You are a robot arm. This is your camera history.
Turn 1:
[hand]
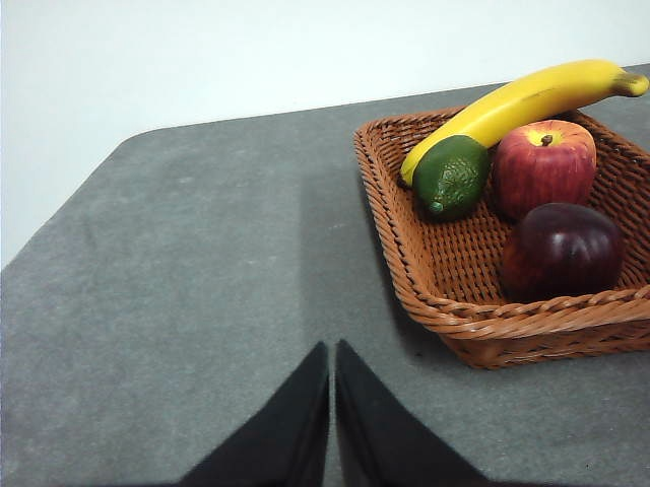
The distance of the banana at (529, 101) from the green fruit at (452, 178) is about 11.1 centimeters.
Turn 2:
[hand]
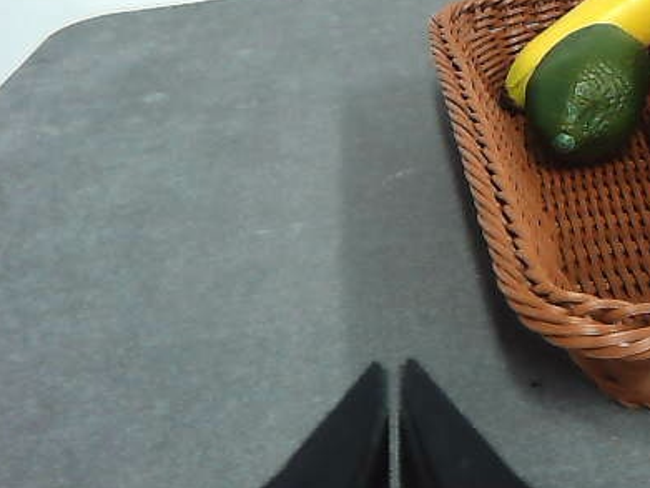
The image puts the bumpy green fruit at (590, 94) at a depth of 32.8 centimeters.
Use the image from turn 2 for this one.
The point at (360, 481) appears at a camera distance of 8.9 centimeters.
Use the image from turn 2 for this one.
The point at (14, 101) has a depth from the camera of 57.0 centimeters.
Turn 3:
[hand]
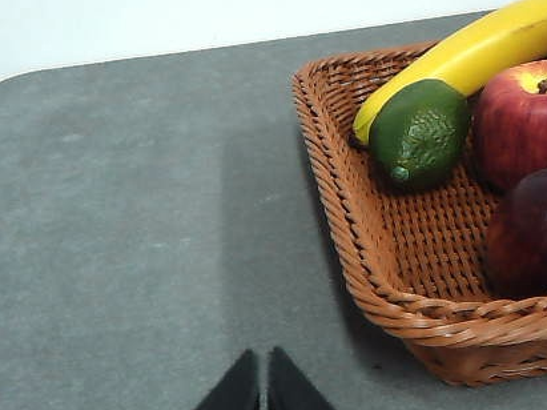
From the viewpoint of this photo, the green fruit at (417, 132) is 34.4 centimeters away.
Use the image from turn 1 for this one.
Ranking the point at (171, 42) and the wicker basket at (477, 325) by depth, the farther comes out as the point at (171, 42).
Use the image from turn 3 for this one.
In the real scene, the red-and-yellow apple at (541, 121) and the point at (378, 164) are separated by 8.9 centimeters, point to point.
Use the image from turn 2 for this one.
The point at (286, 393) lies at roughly 28.6 centimeters from the camera.
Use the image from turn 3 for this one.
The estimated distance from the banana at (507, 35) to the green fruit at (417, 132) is 10.7 centimeters.
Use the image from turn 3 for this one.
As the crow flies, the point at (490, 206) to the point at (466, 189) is 2.1 centimeters.
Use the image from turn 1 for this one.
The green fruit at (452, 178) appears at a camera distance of 34.1 centimeters.
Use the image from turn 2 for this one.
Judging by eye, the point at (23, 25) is 71.9 centimeters from the camera.
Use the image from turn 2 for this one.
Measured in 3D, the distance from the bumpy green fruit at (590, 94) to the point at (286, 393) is 18.6 centimeters.
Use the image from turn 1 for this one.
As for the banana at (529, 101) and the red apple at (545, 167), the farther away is the banana.
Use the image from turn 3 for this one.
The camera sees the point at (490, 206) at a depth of 35.1 centimeters.
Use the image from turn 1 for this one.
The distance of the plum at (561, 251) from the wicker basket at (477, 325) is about 7.7 centimeters.
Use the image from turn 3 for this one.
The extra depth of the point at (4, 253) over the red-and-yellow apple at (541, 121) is 6.5 centimeters.
